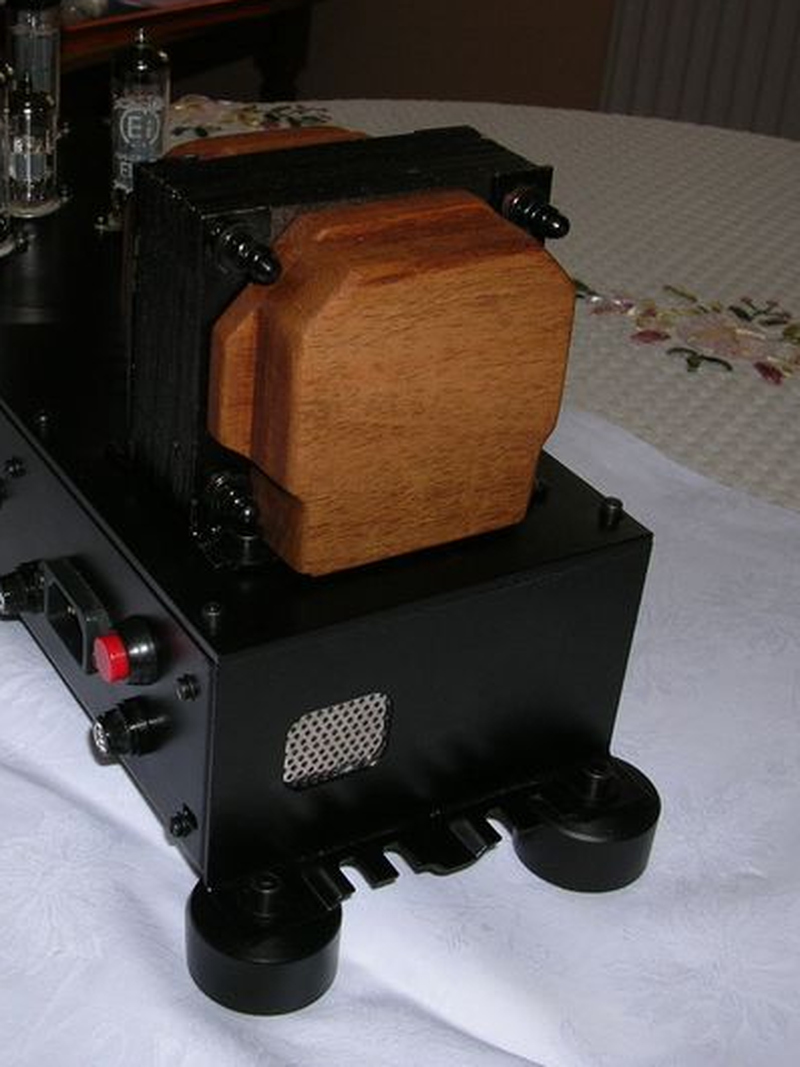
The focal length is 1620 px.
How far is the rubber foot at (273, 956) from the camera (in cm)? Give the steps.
Edges: (185, 948), (339, 948)
Physical span ≈ 3.8 cm
Apparent span = 339 - 185 = 154 px
Depth = focal length * physical span / apparent span = 1620 * 3.8 / 154 = 40.0 cm
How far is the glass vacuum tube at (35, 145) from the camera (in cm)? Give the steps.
Edges: (26, 75), (36, 217)
Physical span ≈ 5.3 cm
Apparent span = sqrt((36 - 26)^2 + (217 - 75)^2) = 142 px
Depth = focal length * physical span / apparent span = 1620 * 5.3 / 142 = 60.5 cm
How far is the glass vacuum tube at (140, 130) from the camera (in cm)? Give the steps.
Edges: (145, 30), (119, 207)
Physical span ≈ 6.5 cm
Apparent span = sqrt((145 - 119)^2 + (207 - 30)^2) = 179 px
Depth = focal length * physical span / apparent span = 1620 * 6.5 / 179 = 58.8 cm
